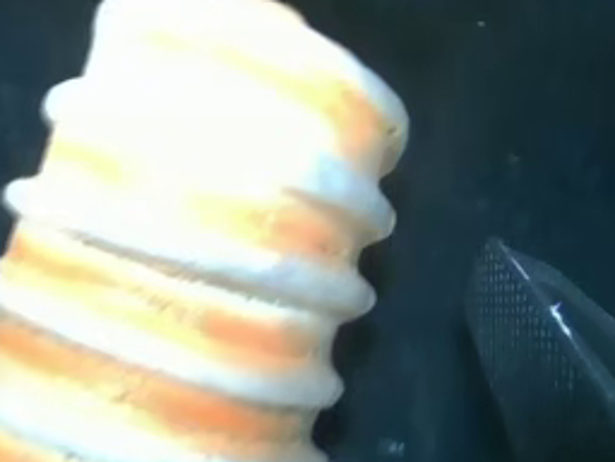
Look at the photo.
**The ridged bread roll near x=169, y=350 from pixel x=142, y=85, distance? (in centimeters) Reply in plain English.**
Close to 3.9 centimetres.

**i need the depth for the ridged bread roll near x=169, y=350
(in centimeters) Reply in plain English.**
Close to 11.0 centimetres.

**Let me know the depth of pixel x=109, y=138. (in centimeters) Reply in plain English.**
Its depth is about 11.5 centimetres.

